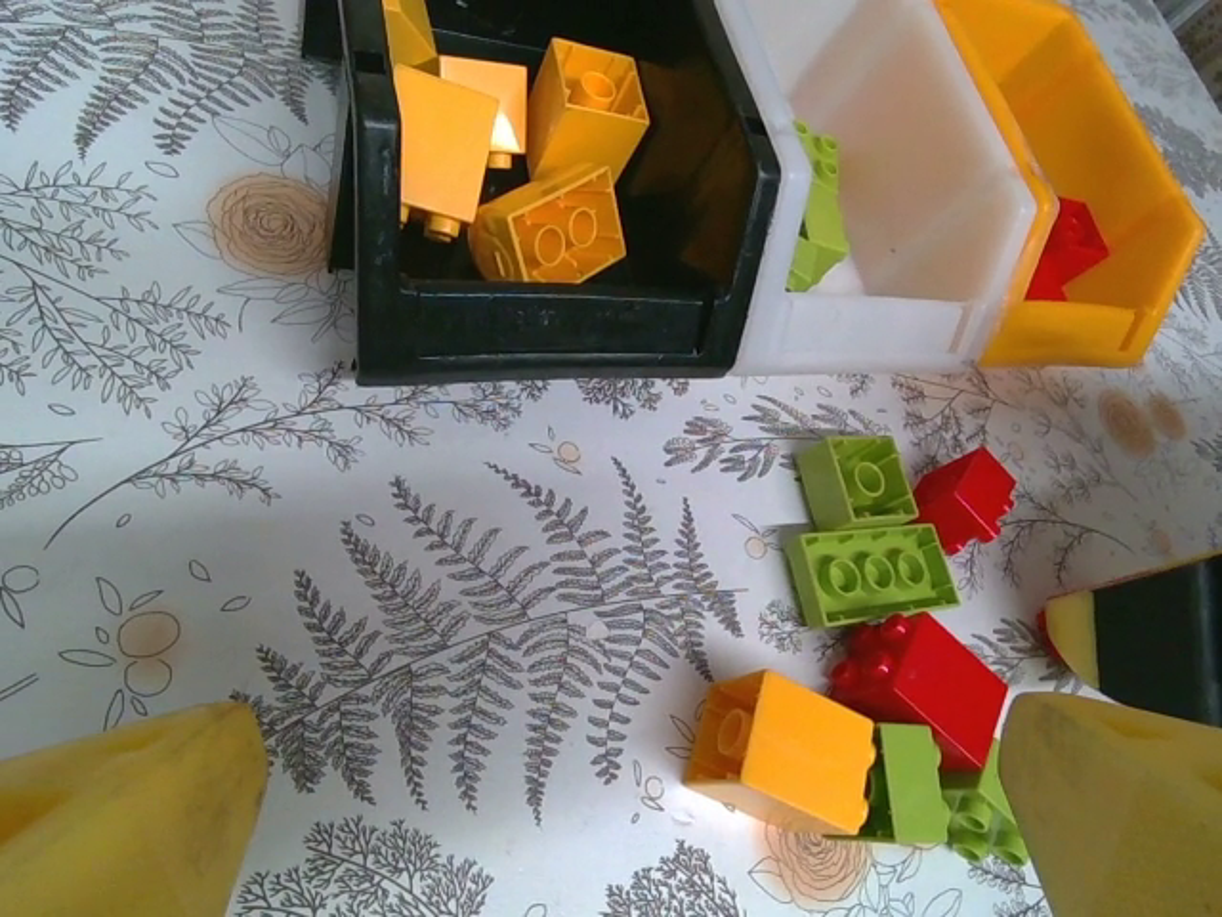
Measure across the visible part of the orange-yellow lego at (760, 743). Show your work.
Real size ≈ 4.8 cm
Edge pixels: (700, 721), (865, 781)
Size in the image = √((865 - 700)² + (781 - 721)²) = 176 px
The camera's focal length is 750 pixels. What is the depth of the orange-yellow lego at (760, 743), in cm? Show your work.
Distance = focal length · real size / size in the image = 750 · 4.8 / 176 = 20.5 cm
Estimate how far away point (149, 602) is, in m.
0.180
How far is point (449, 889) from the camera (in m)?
0.181
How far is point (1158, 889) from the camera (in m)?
0.069
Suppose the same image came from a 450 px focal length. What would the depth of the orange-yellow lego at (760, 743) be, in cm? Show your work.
Distance = focal length · real size / size in the image = 450 · 4.8 / 176 = 12.3 cm
